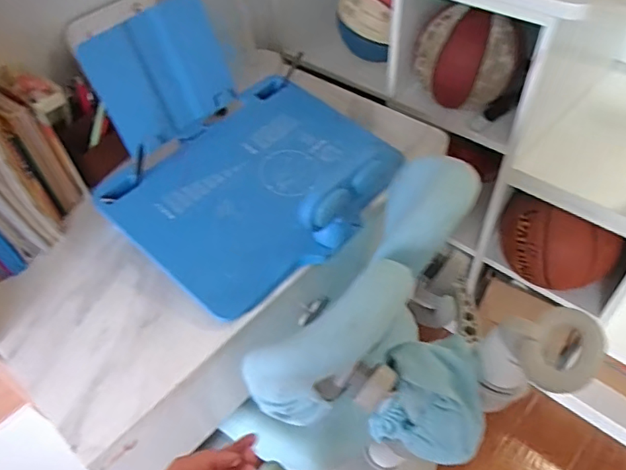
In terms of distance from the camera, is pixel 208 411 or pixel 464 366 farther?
pixel 208 411

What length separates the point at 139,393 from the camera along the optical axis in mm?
678

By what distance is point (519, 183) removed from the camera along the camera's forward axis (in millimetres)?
1054

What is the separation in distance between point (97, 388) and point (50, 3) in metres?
0.69

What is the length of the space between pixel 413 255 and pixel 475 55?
0.53 meters

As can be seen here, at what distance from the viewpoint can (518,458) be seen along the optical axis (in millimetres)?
1292

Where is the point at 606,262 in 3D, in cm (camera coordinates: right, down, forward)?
(57.5, 5.6, 103.6)

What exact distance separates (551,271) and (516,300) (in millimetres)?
144

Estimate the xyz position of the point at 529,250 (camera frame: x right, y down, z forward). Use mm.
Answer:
(442, 33, 1071)

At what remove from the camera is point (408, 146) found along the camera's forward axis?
0.97m

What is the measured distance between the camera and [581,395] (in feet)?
4.26

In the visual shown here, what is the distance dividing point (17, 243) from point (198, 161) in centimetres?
33.5

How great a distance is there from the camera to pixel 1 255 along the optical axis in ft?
2.70

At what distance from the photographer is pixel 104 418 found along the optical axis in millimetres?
656

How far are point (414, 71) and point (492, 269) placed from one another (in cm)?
51.7

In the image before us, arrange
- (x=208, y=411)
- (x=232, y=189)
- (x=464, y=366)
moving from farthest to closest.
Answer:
1. (x=208, y=411)
2. (x=232, y=189)
3. (x=464, y=366)

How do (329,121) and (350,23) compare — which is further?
(350,23)

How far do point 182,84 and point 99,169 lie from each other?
240mm

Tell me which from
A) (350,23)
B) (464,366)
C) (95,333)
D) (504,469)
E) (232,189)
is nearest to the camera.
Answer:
(464,366)

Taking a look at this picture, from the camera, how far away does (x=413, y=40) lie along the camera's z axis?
3.422 feet

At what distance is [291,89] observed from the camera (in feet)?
3.35

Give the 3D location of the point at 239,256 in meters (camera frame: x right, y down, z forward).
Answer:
(-0.114, 0.034, 0.788)

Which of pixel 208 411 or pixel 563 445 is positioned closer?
pixel 208 411
